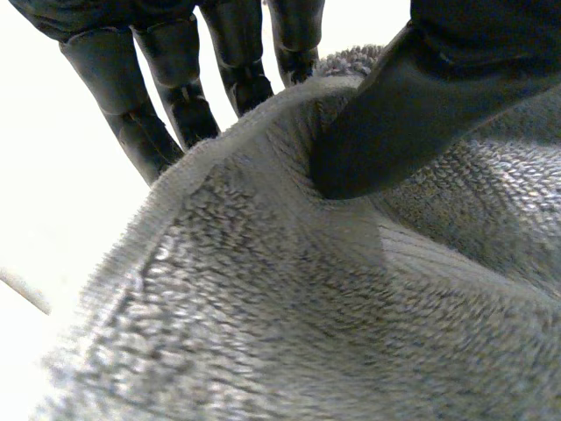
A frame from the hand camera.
If I'm looking through this camera, how far away is the spot at (57, 96) in cm? Leave out the unit. 50.3
Looking at this photo, what's the depth of the spot at (89, 161) in cm? Leave out the unit. 52.3
Where along the depth axis is the spot at (39, 275), counting from the camera in cm? Leave out the unit. 53.1
How far away from the viewer does the spot at (3, 164) sit in cm? Leave out the unit. 50.1
